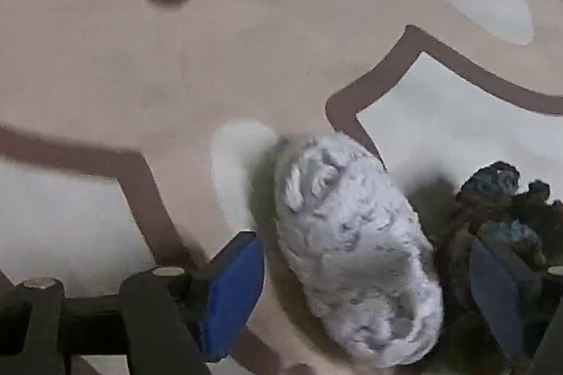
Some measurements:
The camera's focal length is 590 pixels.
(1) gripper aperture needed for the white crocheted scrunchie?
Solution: Just about 4 cm.
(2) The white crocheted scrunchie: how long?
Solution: Somewhere around 8 cm.
